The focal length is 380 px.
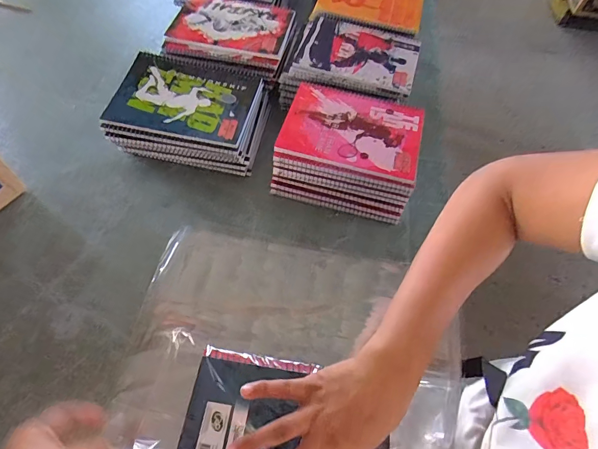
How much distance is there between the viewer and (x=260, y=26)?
680 mm

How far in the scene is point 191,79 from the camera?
583mm

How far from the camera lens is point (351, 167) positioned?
52.5 cm

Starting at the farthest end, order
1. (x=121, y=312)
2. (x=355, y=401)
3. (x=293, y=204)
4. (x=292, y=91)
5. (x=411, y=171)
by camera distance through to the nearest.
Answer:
(x=292, y=91) → (x=293, y=204) → (x=411, y=171) → (x=121, y=312) → (x=355, y=401)

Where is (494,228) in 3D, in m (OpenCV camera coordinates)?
(0.174, 0.004, 0.340)

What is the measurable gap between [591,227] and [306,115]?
0.384 m

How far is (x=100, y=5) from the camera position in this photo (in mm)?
840

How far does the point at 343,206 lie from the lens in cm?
56.8

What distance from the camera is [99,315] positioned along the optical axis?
46.3 centimetres

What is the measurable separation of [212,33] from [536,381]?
0.668 m

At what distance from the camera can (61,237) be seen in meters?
0.514

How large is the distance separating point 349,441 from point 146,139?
452 mm

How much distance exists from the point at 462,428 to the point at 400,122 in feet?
1.339

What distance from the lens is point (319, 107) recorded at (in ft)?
1.887

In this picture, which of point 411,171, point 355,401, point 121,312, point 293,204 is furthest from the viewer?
point 293,204

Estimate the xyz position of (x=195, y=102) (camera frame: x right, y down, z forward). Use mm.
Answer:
(-151, -178, 560)

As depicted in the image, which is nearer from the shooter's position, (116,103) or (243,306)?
(243,306)

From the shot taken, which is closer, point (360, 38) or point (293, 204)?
point (293, 204)

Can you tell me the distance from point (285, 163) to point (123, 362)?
31.7 centimetres

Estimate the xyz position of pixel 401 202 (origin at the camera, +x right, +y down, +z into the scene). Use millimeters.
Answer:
(146, -31, 544)

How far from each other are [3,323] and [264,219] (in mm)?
342

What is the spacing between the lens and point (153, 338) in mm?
451
